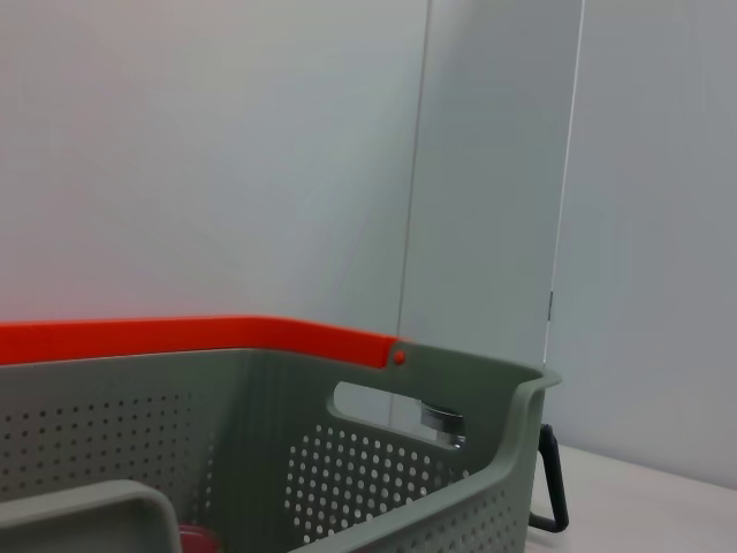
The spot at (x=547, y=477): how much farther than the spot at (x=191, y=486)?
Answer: 114 millimetres
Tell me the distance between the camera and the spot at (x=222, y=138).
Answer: 517 millimetres
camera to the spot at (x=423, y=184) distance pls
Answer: 709 millimetres
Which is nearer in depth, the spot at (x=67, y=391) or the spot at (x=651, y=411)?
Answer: The spot at (x=67, y=391)
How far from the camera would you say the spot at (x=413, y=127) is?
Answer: 687 millimetres
